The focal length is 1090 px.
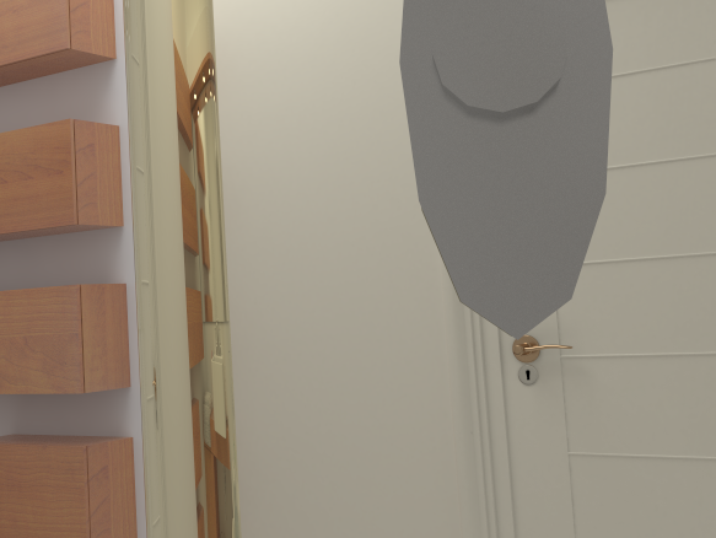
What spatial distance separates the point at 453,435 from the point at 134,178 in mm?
81

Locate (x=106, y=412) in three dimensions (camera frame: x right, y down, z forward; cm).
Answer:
(-60, 34, 261)

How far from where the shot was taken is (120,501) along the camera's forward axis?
2515 mm

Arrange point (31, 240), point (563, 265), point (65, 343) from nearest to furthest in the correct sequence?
point (563, 265) → point (65, 343) → point (31, 240)

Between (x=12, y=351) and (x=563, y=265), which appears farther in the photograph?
(x=12, y=351)

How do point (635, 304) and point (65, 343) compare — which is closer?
point (635, 304)

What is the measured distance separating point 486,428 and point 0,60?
2572mm

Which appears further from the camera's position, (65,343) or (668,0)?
(65,343)

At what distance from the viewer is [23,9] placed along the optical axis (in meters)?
2.53

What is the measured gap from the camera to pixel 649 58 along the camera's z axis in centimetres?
22

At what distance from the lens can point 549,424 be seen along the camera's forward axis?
0.22m

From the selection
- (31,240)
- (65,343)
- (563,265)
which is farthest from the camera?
(31,240)

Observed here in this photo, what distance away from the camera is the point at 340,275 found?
0.72ft

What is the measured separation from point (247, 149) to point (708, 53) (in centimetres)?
9

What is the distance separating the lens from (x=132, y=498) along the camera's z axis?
2.55 m

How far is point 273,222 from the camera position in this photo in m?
0.22

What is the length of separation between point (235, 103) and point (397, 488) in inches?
3.3

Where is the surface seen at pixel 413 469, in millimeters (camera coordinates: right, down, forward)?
(11, 39, 218)

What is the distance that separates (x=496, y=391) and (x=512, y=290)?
0.02 meters

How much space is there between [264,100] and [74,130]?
7.68 feet

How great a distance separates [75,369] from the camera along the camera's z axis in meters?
2.44

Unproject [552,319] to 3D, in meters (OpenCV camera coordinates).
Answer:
(0.04, 0.01, 0.22)

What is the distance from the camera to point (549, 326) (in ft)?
0.71
